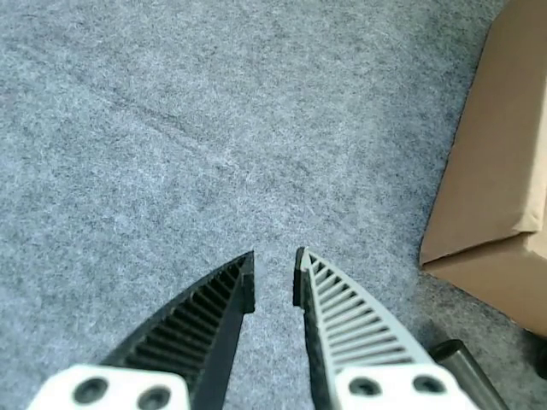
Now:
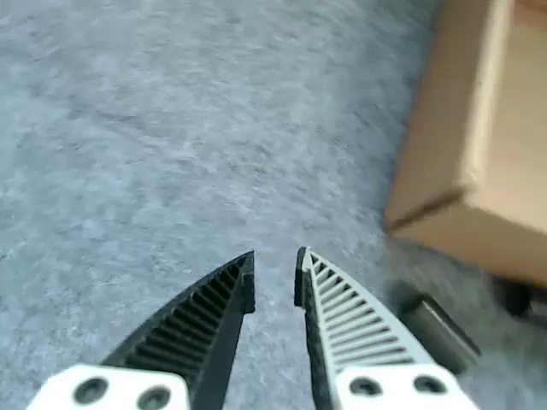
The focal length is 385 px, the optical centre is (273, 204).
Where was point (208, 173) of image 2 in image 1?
[246, 183]
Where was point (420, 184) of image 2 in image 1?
[465, 221]
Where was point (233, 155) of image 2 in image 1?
[272, 169]
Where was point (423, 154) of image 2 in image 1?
[467, 191]
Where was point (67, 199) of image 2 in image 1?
[101, 190]
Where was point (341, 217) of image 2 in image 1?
[374, 244]
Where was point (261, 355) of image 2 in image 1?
[281, 377]
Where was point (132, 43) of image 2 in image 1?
[184, 44]
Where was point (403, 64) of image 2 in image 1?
[445, 101]
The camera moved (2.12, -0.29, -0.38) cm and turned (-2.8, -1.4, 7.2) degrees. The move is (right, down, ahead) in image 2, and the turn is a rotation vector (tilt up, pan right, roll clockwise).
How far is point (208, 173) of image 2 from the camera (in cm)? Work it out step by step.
In image 1: (246, 183)
Lens distortion: small
With the camera's turn undone = (246, 183) rotated by (2.8, 1.4, -7.2) degrees = (252, 167)
Parallax in x = 252 − 208 = 44 px
Pixels from centre = 252 − 273 = -21 px
Depth = (focal length × move right − pixels from centre × move ahead) ÷ parallax = (385 × 2.12 − (-21) × (-0.38)) ÷ 44 = (816.2 − 7.98) ÷ 44 = 808.22 ÷ 44 = 18.4 cm
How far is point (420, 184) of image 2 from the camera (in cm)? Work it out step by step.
In image 1: (465, 221)
Lens distortion: small
With the camera's turn undone = (465, 221) rotated by (2.8, 1.4, -7.2) degrees = (476, 177)
Parallax in x = 476 − 420 = 56 px
Pixels from centre = 476 − 273 = 203 px
Depth = (focal length × move right − pixels from centre × move ahead) ÷ parallax = (385 × 2.12 − 203 × (-0.38)) ÷ 56 = (816.2 − (-77.14)) ÷ 56 = 893.34 ÷ 56 = 16.0 cm
